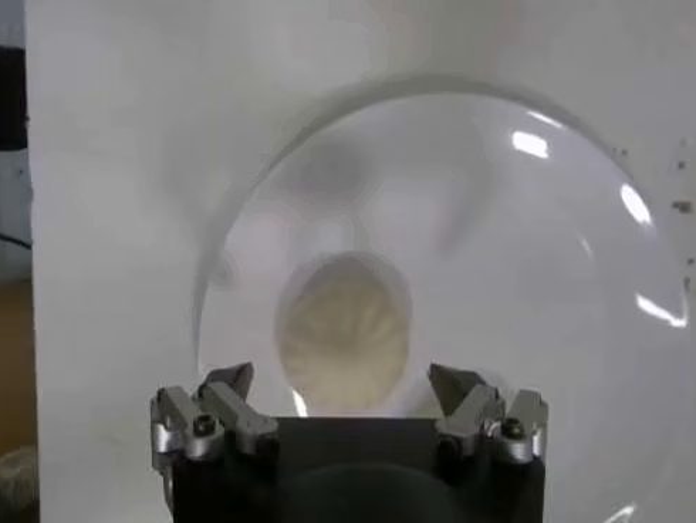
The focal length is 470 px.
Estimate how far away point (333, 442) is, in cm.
15.1
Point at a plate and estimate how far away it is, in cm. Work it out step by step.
Pixel: (449, 185)
Endpoints: (246, 202), (692, 371)
Size in pixels = √((692 - 246)² + (371 - 202)²) = 477 px
Real size ≈ 30.4 cm
Depth = focal length × real size / size in pixels = 470 × 30.4 / 477 = 30.0 cm
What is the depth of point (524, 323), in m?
0.31
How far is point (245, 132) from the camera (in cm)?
30.0
